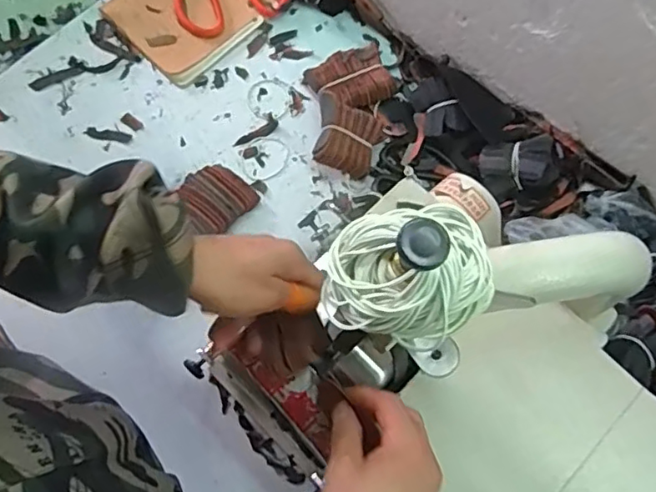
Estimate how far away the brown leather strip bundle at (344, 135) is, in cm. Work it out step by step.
Endpoints: (320, 109), (384, 139)
True size ~ 7.7 cm
Apparent size = sqrt((384 - 320)**2 + (139 - 109)**2) = 71 px
Focal length ~ 600 px
Distance = focal length * true size / apparent size = 600 * 7.7 / 71 = 65.1 cm
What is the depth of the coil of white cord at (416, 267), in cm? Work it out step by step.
Endpoints: (315, 264), (492, 263)
True size ~ 8.7 cm
Apparent size = sqrt((492 - 315)**2 + (264 - 263)**2) = 177 px
Distance = focal length * true size / apparent size = 600 * 8.7 / 177 = 29.5 cm
